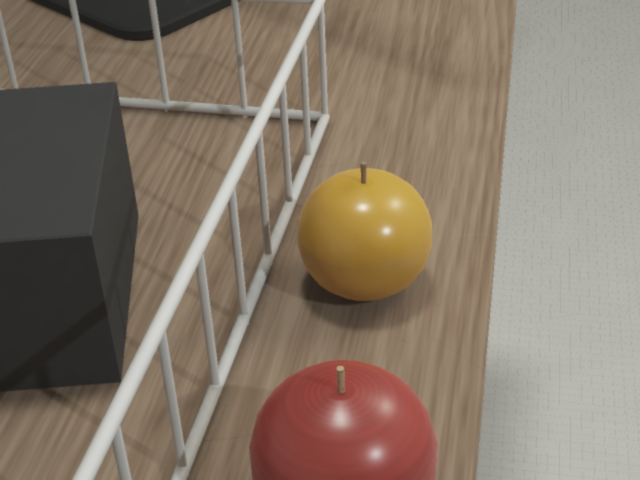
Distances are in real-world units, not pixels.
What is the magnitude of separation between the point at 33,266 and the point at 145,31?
0.334 m

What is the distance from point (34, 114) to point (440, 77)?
27.4 centimetres

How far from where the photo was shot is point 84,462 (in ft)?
1.043

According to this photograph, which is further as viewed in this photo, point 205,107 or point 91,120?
point 205,107

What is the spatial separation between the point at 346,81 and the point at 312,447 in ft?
1.169

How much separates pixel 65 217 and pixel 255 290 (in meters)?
0.107

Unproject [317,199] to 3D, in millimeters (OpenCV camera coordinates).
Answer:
(-1, -18, 475)

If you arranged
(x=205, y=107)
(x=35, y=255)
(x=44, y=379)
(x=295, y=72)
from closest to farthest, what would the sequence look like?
(x=35, y=255)
(x=44, y=379)
(x=205, y=107)
(x=295, y=72)

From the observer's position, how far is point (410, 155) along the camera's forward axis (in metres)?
0.595

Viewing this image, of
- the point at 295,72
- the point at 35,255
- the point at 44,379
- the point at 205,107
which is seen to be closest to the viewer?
the point at 35,255

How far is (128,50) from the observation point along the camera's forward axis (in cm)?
71.2

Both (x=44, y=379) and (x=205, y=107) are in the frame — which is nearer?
(x=44, y=379)

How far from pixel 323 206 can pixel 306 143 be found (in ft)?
0.392

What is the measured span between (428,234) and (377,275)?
32 mm

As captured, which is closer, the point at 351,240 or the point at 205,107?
the point at 351,240

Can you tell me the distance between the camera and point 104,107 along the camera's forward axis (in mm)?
490

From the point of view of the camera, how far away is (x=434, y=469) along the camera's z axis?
371 mm

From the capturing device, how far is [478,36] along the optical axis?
2.328 ft

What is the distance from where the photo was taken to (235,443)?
1.404ft

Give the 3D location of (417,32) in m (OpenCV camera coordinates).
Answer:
(0.065, -0.138, 0.718)

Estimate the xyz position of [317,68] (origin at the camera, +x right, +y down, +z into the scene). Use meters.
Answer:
(-0.002, -0.108, 0.682)

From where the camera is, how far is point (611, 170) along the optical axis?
1.812 meters

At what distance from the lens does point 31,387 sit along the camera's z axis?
1.494ft
